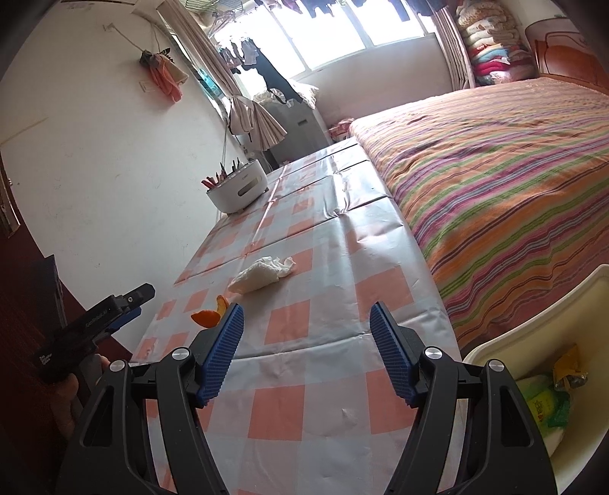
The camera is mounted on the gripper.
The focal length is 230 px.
From the lens, pixel (429,90) is about 193 centimetres away.
The actual distance between pixel (260,107) and pixel (457,251) is close to 178 centimetres.
From the camera, pixel (299,110) is more distant than pixel (260,107) by 26 centimetres.
Judging by eye, pixel (457,251) is 24 centimetres from the camera.
Seen from the camera, pixel (336,57) lies at a depth of 193 centimetres.
Looking through the camera, pixel (348,75) is about 201 centimetres away.
Pixel (207,200) sits 111 centimetres from the camera.
